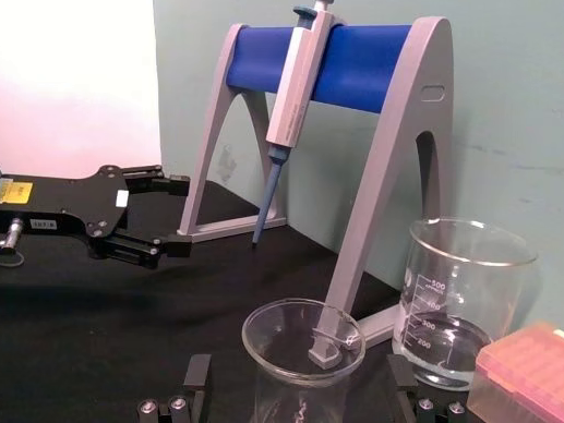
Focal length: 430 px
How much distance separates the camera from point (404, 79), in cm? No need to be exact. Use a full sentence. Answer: Looking through the camera, point (404, 79) is about 32cm away.
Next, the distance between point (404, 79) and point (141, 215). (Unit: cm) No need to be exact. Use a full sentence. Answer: The distance from point (404, 79) to point (141, 215) is 47cm.
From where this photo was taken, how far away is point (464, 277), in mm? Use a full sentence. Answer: The distance between the lens and point (464, 277) is 306mm.
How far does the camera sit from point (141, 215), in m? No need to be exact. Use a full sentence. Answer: Point (141, 215) appears at a camera distance of 0.66m.
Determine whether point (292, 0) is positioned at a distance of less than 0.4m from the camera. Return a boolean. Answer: False
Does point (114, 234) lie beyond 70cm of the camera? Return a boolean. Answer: False
